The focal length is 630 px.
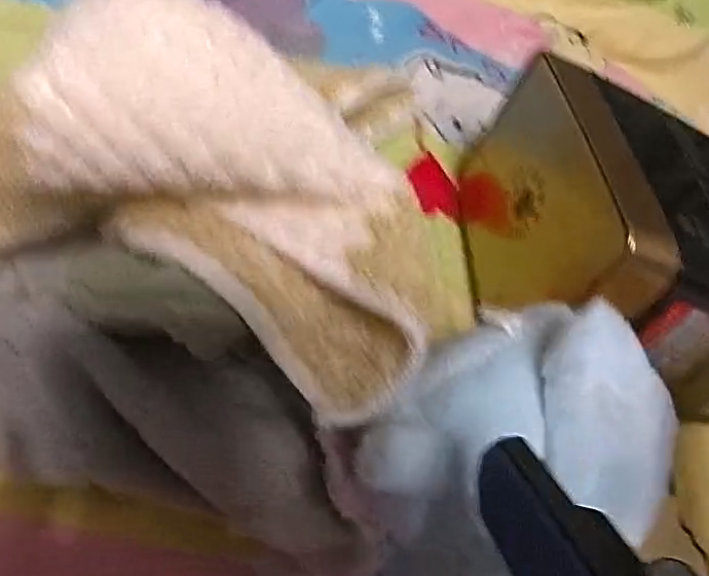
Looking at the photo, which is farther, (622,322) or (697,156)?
(697,156)

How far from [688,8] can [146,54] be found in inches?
27.35

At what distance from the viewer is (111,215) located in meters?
0.135

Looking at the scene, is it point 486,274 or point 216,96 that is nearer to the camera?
point 216,96

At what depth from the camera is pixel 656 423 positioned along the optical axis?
15.5cm

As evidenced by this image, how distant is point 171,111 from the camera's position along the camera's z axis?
115 millimetres

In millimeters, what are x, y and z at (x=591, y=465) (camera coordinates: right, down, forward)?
(58, 42, 141)

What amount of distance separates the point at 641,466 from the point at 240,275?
0.373 ft

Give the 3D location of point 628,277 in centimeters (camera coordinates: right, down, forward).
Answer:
(9.1, -0.3, 19.6)

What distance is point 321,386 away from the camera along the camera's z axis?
13.6 centimetres

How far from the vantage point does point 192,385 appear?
13.8 cm

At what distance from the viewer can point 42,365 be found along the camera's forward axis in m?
0.126

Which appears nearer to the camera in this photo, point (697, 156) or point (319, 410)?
point (319, 410)

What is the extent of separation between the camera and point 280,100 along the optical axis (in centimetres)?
12.4

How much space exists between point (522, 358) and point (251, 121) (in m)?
0.082

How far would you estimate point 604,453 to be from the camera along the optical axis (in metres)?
0.143

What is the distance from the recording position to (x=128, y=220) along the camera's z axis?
133 millimetres

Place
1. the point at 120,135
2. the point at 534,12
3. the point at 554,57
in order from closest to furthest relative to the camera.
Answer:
the point at 120,135
the point at 554,57
the point at 534,12

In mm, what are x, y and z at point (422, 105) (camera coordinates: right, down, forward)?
(41, -103, 352)

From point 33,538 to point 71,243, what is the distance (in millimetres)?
78

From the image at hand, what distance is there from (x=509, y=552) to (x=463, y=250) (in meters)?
0.206

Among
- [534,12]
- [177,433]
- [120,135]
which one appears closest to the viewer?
[120,135]

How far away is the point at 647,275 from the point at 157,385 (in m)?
0.156
